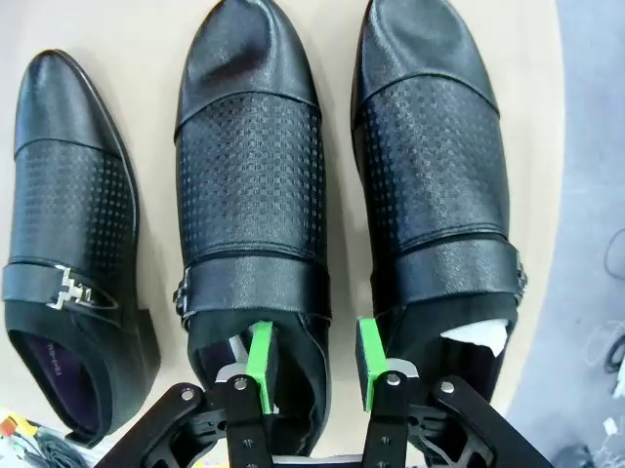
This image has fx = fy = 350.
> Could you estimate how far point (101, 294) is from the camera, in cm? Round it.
18 cm
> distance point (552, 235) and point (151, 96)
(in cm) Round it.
29 cm
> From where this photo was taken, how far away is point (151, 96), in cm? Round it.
20 cm
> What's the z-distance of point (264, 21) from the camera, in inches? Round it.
6 in
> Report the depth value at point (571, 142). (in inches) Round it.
40 in
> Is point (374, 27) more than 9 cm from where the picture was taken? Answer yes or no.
Yes
